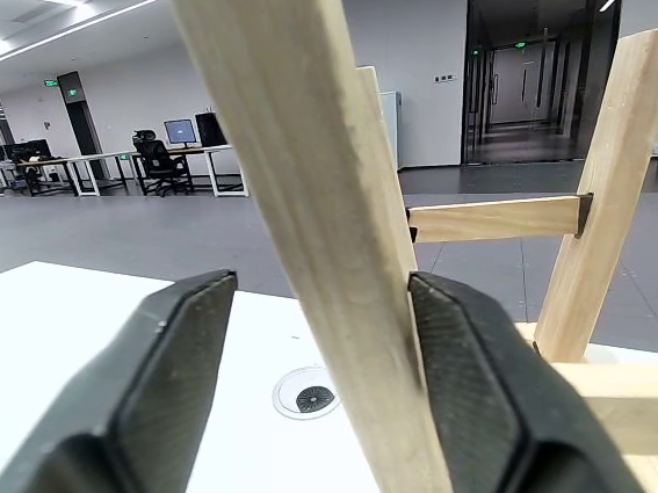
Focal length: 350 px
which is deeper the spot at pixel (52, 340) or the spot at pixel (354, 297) spot at pixel (52, 340)
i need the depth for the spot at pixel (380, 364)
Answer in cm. 8.7
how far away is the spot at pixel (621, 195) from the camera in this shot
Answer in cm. 21.5
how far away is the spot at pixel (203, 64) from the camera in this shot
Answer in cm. 6.4
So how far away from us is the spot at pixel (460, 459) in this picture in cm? 6.4
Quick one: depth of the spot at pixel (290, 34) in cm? 6.1
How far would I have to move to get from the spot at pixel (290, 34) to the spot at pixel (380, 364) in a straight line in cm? 7.3
